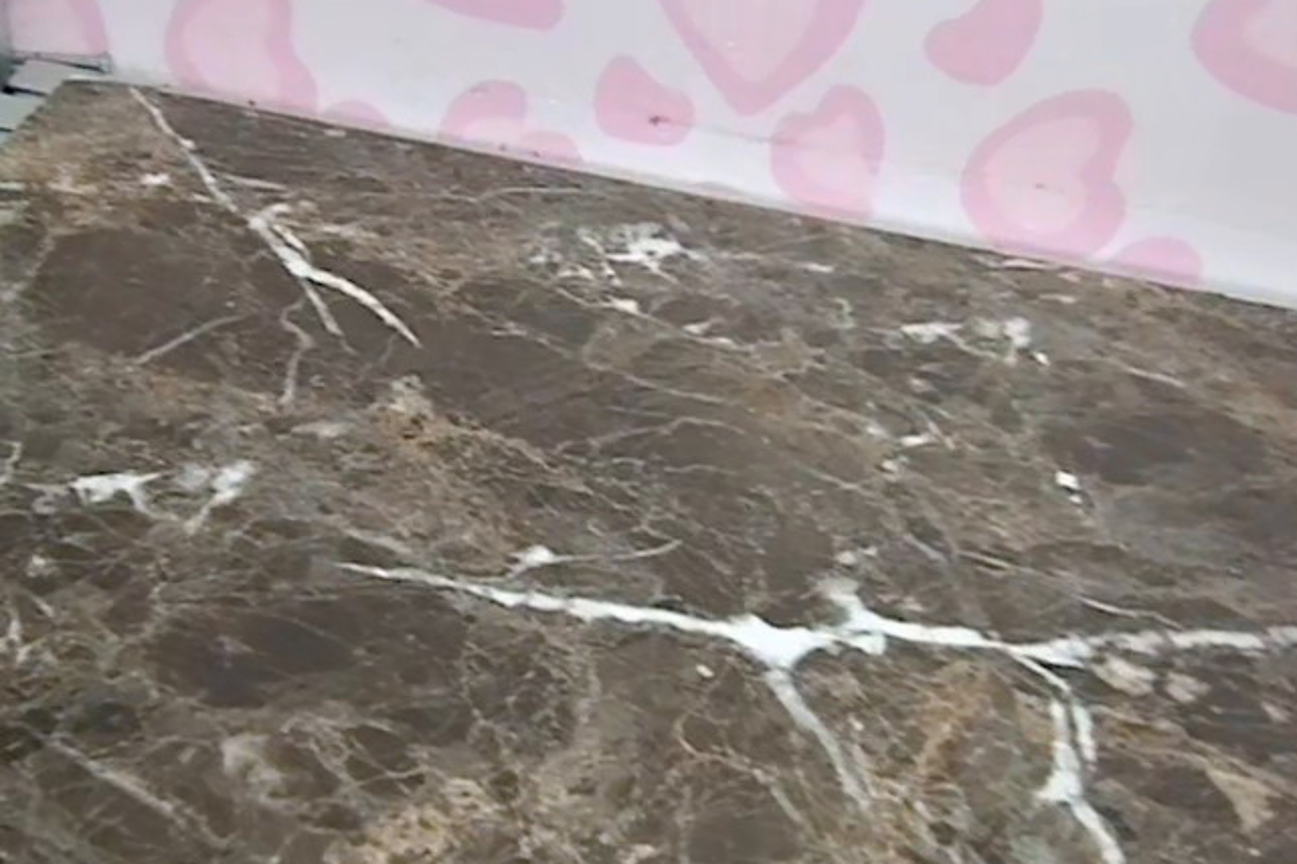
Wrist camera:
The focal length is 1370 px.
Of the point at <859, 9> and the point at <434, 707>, the point at <859, 9> is higher.
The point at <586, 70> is 0.6 in above the table.
